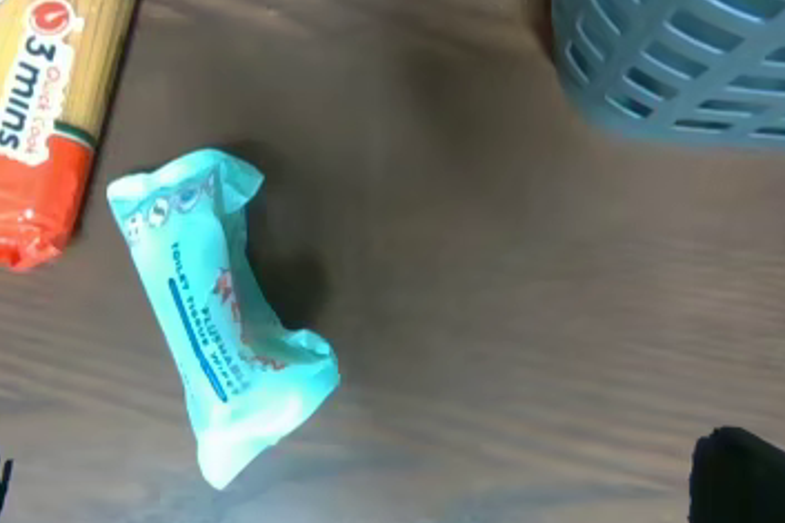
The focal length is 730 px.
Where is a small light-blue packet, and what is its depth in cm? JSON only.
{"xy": [219, 306], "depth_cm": 25.2}
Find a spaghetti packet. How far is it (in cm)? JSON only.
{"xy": [18, 27], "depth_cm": 31.1}
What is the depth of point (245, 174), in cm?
27.4
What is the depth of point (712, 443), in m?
0.090
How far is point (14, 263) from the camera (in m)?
0.293
